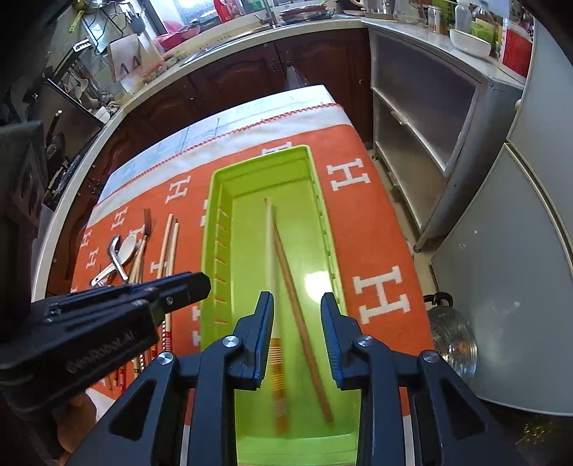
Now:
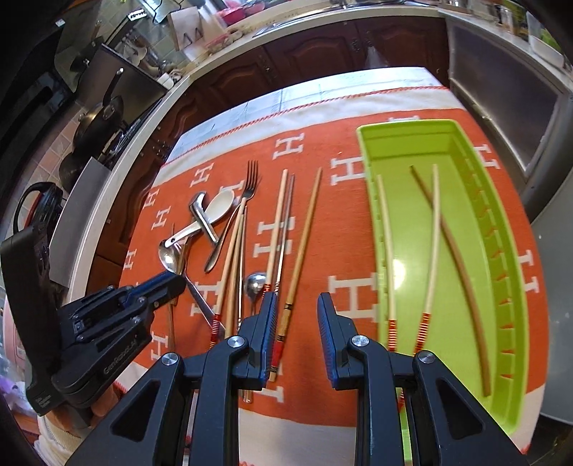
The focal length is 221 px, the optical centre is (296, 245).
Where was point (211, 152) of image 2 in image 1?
[127, 195]
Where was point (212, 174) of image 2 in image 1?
[126, 217]
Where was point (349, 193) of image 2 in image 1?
hidden
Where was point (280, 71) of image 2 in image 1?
[204, 99]
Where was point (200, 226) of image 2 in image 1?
[114, 266]
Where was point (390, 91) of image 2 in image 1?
[274, 119]
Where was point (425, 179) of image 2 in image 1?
[277, 211]
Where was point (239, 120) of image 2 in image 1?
[151, 162]
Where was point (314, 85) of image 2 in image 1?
[215, 120]
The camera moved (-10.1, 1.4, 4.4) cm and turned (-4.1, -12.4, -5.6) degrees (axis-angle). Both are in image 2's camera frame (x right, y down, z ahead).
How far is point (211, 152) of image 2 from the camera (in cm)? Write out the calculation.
Same point in image 1: (127, 195)
Lens distortion: too large to triangulate
Estimated depth ≈ 38.3 cm
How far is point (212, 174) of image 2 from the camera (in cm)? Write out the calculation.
Same point in image 1: (126, 217)
Lens distortion: too large to triangulate
Estimated depth ≈ 34.7 cm
